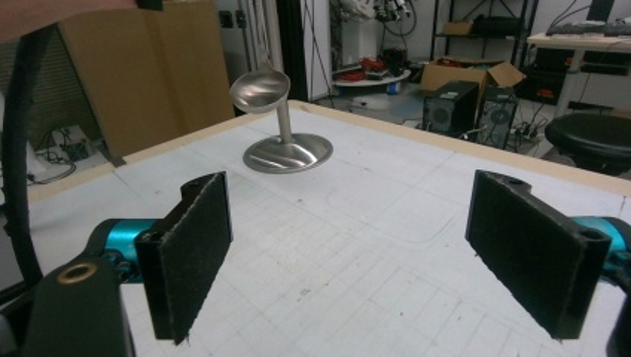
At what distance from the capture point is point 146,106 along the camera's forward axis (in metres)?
1.70

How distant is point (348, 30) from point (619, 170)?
8.865 feet

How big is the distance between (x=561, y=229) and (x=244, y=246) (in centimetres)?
31.4

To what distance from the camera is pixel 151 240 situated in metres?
0.07

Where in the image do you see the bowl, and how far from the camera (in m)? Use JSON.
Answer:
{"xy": [261, 89], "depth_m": 0.448}

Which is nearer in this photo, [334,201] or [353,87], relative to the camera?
[334,201]

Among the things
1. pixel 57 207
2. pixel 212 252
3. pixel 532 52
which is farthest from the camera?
pixel 532 52

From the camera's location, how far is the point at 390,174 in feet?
1.48

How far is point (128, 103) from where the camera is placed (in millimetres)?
1636

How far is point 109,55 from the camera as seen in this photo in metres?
1.53

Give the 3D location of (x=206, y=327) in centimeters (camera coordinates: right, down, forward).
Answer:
(-8.9, 12.2, 26.3)

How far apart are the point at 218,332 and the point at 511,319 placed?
0.758 ft

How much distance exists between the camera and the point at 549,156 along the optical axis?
1744 millimetres

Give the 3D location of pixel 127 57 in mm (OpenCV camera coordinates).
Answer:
(-925, -593, 1577)

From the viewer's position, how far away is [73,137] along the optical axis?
2.02 m

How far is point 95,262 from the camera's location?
0.06m

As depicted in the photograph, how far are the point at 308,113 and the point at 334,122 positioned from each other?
0.09 meters

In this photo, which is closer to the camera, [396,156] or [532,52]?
[396,156]
